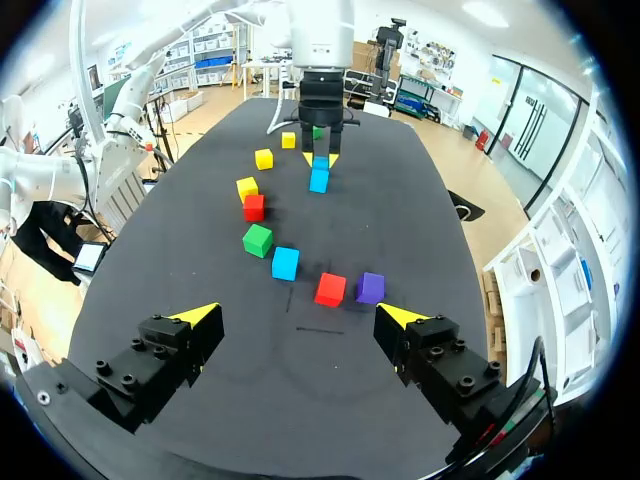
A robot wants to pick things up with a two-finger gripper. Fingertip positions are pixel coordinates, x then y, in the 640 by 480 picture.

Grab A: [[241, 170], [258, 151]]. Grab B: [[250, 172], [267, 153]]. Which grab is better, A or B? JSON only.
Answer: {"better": "B", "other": "slips"}

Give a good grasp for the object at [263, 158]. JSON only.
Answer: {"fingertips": [[251, 163], [276, 160]]}

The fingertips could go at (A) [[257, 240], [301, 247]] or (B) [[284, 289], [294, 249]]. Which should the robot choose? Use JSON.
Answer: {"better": "B", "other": "misses"}

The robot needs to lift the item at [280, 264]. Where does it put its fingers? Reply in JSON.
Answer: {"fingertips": [[267, 263], [305, 272]]}

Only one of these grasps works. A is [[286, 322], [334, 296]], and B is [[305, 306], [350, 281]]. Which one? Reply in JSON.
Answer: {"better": "B", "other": "finger_hits_object"}

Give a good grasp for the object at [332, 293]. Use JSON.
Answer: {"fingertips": [[309, 287], [348, 298]]}

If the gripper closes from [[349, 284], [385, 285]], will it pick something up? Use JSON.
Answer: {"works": true}

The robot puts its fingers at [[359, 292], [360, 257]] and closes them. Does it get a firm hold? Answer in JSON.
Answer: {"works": false, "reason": "finger_hits_object"}

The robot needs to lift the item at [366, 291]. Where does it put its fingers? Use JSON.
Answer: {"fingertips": [[349, 289], [385, 292]]}

